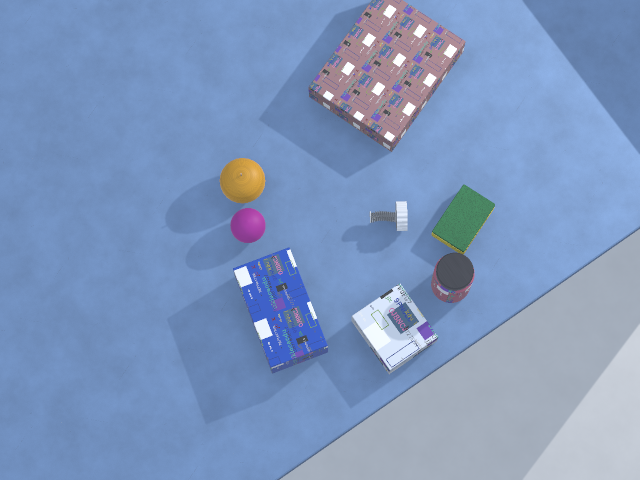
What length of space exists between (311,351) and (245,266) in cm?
17.1

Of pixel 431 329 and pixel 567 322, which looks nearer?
pixel 431 329

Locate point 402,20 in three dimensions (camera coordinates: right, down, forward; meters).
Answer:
(0.134, -0.358, 2.857)

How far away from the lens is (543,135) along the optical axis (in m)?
2.871

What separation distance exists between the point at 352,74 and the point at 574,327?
2.851 ft

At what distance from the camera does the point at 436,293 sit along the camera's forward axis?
2786 millimetres

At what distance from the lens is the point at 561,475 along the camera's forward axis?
132.92 inches

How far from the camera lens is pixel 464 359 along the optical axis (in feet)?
11.243

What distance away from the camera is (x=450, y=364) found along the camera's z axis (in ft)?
11.236

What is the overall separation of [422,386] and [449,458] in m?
0.149

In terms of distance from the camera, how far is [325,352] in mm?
2784

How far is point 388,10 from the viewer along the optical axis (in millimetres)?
2861

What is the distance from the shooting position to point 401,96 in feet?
9.281

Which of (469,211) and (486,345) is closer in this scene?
(469,211)

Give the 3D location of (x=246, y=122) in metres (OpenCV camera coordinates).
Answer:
(-0.121, -0.193, 2.878)

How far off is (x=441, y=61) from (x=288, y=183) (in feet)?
1.041

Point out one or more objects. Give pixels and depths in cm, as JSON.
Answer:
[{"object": "sponge", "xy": [463, 219], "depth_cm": 281.1}, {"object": "box", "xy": [394, 328], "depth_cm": 275.5}]
